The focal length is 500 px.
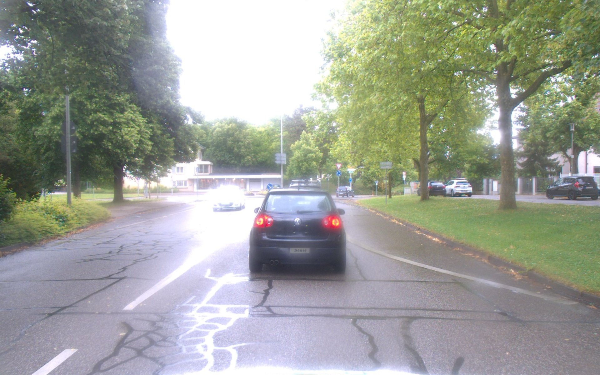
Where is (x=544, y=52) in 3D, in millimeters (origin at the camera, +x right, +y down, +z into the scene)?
(3923, -2058, 8257)

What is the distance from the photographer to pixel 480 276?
29.9ft

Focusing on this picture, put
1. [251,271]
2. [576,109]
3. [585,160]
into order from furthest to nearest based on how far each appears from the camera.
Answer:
[585,160]
[576,109]
[251,271]

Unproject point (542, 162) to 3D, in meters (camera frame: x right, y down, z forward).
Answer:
(23.95, -2.12, 50.87)

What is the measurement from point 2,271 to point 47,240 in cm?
599

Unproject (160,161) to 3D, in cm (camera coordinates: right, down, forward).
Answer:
(-1178, -178, 4124)

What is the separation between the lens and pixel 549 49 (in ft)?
26.7

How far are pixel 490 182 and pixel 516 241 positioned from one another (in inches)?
1839

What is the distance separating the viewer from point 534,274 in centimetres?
900

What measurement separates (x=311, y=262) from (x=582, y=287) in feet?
13.6

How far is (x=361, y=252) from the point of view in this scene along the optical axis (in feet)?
39.1

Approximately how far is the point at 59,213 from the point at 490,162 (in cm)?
5162

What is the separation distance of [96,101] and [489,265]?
1129 inches

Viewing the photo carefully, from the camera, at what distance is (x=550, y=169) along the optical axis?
51189 millimetres

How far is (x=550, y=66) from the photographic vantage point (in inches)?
336

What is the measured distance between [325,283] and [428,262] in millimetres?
3270

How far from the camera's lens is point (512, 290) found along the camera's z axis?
7782 mm

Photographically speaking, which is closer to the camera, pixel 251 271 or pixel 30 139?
pixel 251 271

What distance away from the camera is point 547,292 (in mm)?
7770

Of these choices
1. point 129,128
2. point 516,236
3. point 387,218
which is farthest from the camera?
point 129,128

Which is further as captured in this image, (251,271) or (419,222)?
(419,222)

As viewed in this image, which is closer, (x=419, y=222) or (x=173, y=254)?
(x=173, y=254)

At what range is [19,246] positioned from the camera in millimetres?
13416
